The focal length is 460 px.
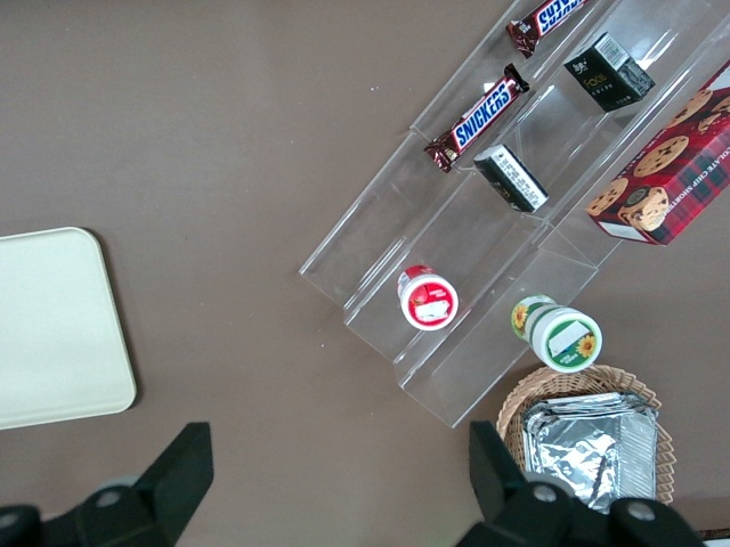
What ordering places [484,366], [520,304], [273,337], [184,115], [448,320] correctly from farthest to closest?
[273,337]
[184,115]
[484,366]
[520,304]
[448,320]

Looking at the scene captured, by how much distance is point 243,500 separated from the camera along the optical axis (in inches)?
26.27

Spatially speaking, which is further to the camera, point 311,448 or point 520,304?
point 311,448

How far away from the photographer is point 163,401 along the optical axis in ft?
2.100

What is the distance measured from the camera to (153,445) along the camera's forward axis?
652mm

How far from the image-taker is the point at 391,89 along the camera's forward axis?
22.51 inches

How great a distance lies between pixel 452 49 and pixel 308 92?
0.187m

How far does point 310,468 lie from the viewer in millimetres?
662

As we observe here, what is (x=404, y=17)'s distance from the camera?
0.557m

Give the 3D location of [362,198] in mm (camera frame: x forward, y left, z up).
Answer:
(591, 13, 93)

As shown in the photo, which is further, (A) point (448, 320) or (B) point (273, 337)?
(B) point (273, 337)

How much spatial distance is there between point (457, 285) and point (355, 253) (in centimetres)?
14.5

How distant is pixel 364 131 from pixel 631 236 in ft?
1.098

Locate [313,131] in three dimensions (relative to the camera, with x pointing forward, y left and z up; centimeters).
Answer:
(57.7, 7.5, 17.7)

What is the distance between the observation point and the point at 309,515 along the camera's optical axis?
67.5cm

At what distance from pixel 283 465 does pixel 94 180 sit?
1.525ft

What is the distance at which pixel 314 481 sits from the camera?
66.6cm

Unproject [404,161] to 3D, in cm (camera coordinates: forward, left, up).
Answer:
(58.4, -4.2, 14.1)

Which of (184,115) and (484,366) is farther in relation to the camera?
(184,115)

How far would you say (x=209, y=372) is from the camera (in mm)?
632

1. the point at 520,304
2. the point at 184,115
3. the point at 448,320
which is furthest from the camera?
the point at 184,115

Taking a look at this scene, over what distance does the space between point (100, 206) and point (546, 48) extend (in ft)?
1.918

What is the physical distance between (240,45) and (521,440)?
0.628m
